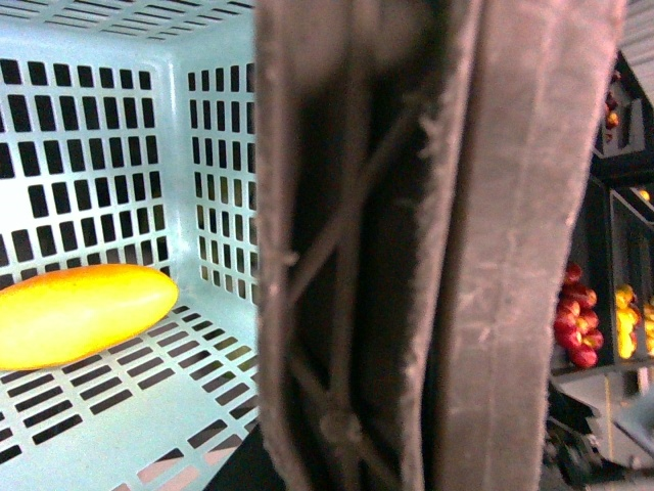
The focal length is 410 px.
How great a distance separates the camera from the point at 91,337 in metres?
0.256

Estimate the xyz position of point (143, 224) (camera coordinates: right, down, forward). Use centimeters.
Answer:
(-14.3, -2.1, 31.7)

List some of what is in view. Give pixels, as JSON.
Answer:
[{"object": "brown handle", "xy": [409, 247]}]

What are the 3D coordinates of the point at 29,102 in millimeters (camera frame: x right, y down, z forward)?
(-177, -88, 240)

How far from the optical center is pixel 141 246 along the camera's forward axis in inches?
12.61

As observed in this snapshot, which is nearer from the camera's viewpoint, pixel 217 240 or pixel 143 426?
pixel 143 426

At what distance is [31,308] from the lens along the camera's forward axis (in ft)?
0.775

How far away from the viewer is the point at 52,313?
0.240 metres

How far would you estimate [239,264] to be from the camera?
0.314 meters

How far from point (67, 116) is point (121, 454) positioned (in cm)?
20.7

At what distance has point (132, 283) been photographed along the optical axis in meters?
0.275

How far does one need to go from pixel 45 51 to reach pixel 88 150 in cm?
6.1

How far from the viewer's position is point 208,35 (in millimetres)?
256

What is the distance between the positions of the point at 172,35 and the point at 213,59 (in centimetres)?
2.8

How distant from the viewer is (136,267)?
0.950 ft
